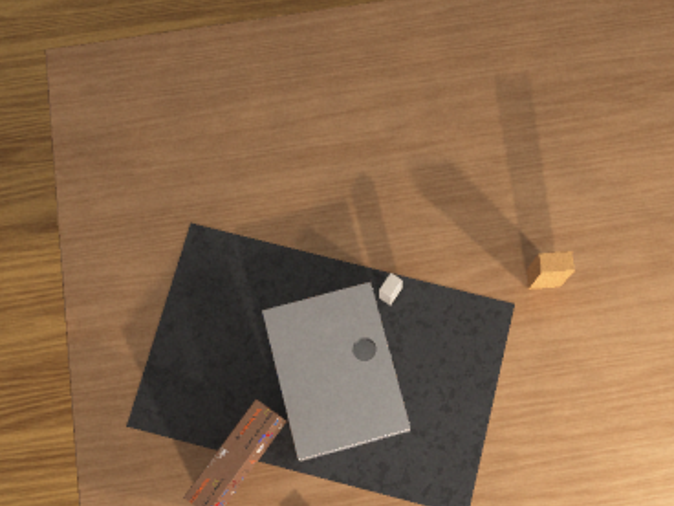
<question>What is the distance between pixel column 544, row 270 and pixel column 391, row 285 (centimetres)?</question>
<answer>18</answer>
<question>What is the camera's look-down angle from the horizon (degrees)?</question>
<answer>77</answer>
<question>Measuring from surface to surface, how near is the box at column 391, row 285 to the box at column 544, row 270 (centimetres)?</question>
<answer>16</answer>
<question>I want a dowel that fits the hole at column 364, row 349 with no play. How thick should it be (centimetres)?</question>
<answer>3</answer>
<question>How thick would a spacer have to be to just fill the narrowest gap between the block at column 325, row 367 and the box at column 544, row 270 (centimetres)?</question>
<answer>19</answer>
